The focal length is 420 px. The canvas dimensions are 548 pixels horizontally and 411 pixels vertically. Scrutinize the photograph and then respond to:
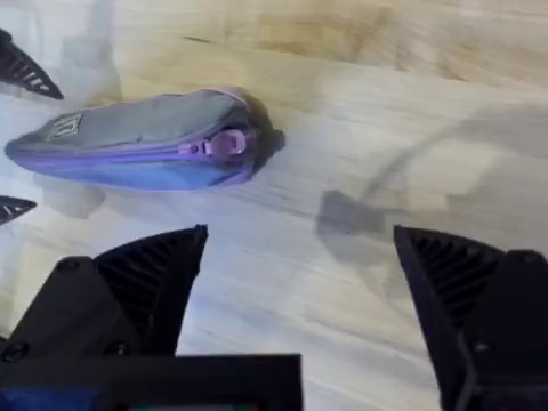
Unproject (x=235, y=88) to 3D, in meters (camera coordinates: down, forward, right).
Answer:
(-0.105, 0.376, -0.034)

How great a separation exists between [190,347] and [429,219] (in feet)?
0.879

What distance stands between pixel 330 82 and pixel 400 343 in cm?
22.8

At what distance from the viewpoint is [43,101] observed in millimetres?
461

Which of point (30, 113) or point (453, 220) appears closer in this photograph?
point (453, 220)

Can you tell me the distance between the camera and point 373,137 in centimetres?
33.9

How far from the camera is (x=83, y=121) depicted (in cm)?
35.4

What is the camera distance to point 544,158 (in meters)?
0.297

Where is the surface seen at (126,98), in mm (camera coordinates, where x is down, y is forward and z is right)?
(-106, 422, -146)

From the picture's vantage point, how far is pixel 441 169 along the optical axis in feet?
1.061

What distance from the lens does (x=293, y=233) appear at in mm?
375

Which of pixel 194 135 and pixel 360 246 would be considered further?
pixel 360 246

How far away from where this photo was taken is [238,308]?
0.404m

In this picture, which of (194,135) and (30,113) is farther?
(30,113)

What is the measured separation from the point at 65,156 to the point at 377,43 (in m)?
0.262

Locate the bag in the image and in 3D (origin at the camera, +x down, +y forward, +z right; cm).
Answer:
(144, 137), at (-5.0, 30.9, -9.4)

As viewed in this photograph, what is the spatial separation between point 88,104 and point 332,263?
0.975 ft

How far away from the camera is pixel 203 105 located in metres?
0.325
